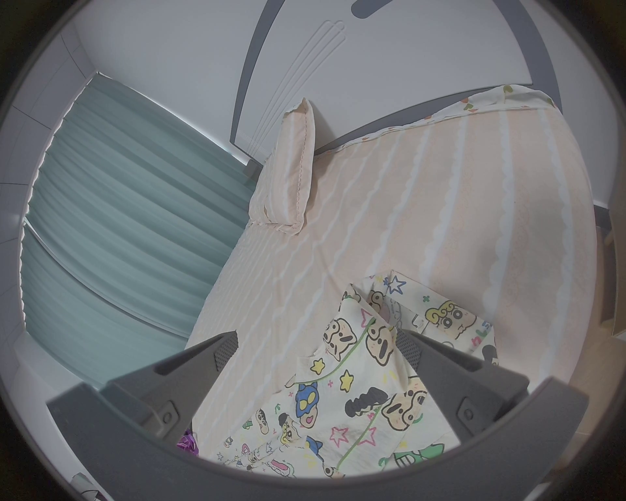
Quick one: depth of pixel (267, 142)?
824 mm
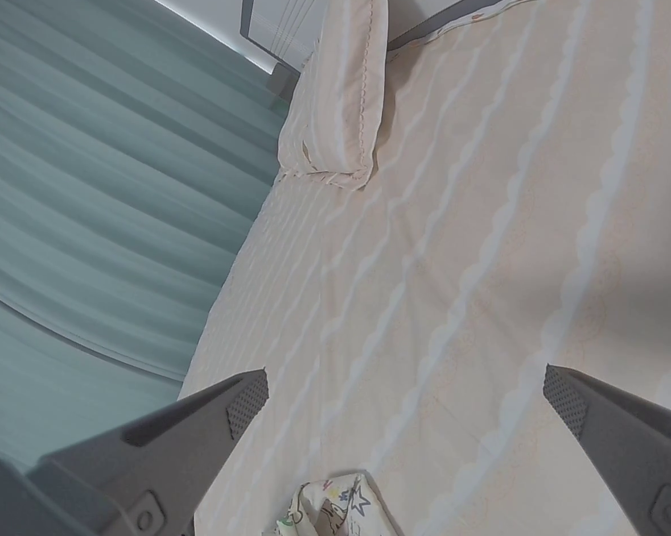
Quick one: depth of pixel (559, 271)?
152 mm
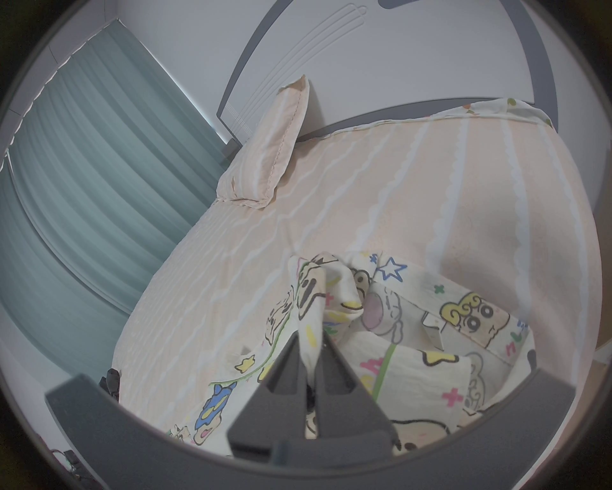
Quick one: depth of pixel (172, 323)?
291 mm
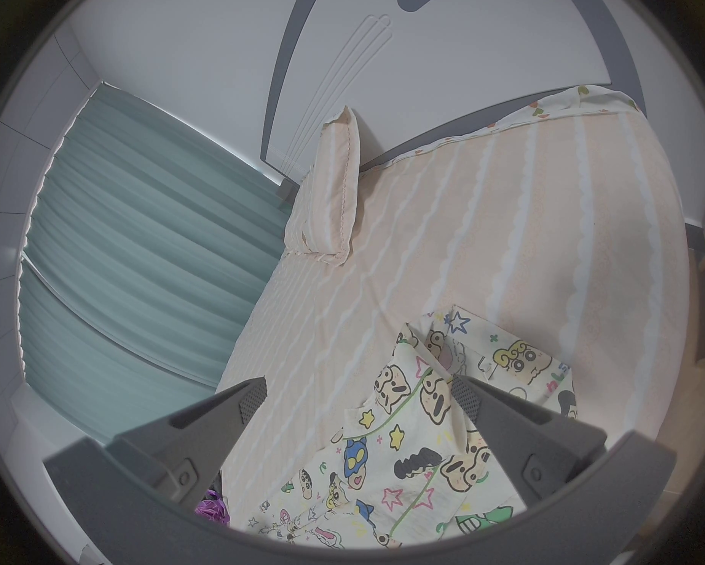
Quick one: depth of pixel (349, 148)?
470 mm
